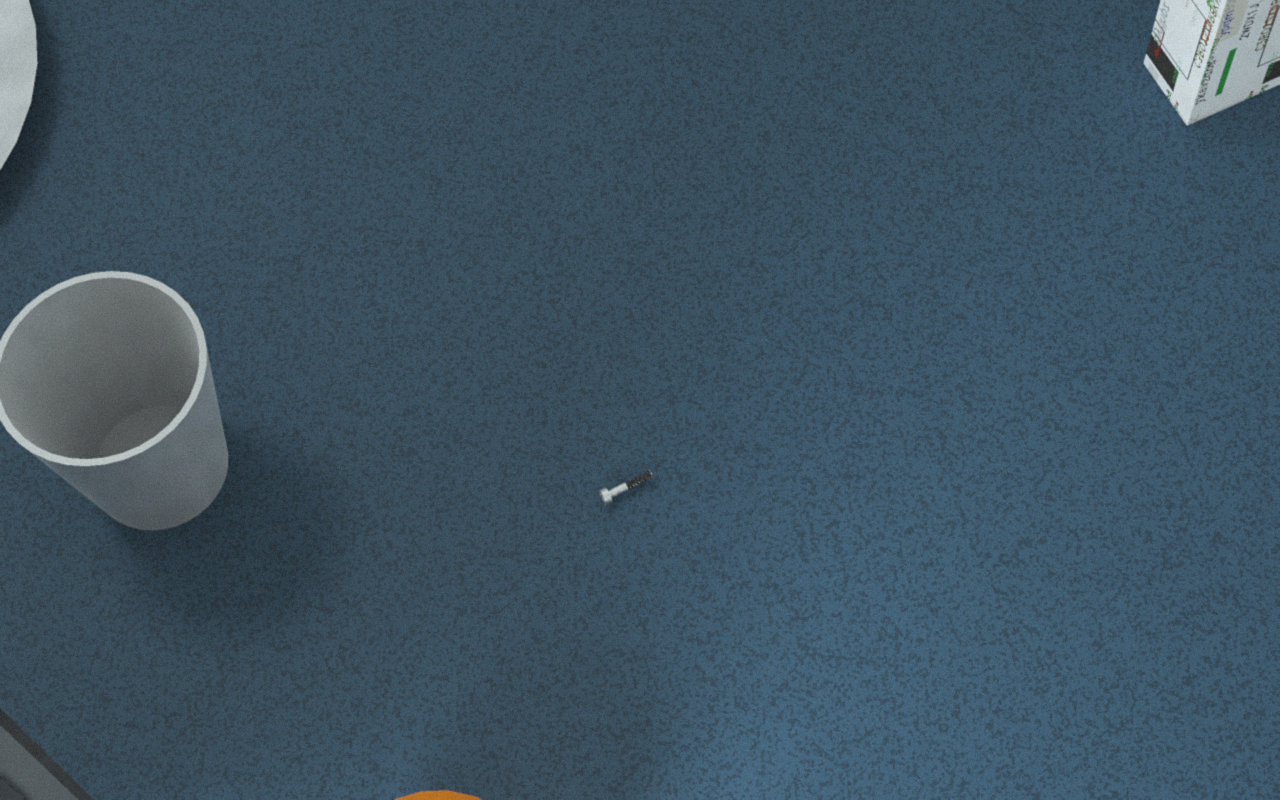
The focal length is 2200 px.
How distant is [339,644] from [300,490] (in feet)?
0.248

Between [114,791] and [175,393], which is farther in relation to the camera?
[175,393]

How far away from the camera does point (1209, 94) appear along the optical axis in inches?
40.14

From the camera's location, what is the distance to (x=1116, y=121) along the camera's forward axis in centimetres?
104.1

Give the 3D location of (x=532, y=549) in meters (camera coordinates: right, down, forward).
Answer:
(-0.047, 0.065, 0.962)

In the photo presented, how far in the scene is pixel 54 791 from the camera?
21.60 inches

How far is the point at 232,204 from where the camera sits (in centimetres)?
104.6

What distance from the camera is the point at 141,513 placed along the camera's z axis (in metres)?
0.949

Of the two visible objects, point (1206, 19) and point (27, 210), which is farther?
point (27, 210)

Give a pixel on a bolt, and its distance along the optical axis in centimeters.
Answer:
(623, 487), 96.7 centimeters

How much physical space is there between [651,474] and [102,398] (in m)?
0.246

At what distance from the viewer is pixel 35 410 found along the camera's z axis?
0.930 metres

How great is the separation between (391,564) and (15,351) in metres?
0.183

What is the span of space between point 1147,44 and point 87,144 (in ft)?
1.683

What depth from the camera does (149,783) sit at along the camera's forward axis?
0.925 metres

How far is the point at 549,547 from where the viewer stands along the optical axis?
962mm

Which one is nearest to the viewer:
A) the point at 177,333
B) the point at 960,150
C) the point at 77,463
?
the point at 77,463

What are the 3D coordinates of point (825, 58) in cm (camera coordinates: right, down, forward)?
(9.0, -16.5, 106.5)
